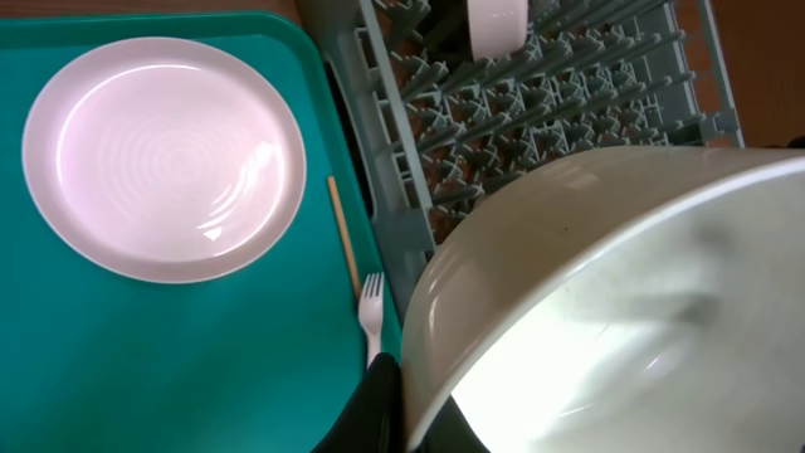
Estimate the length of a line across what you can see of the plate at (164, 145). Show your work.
Actual span ≈ 18.4 cm
Edges: (164, 38), (164, 282)
Span in the image = 282 - 38 = 244 px
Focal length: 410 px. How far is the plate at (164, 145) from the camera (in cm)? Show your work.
Depth = focal length * actual span / span in the image = 410 * 18.4 / 244 = 30.9 cm
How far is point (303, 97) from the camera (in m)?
0.372
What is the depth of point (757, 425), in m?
0.120
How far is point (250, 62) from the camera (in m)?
0.353
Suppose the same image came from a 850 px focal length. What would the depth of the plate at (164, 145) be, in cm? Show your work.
Depth = focal length * actual span / span in the image = 850 * 18.4 / 244 = 64.1 cm
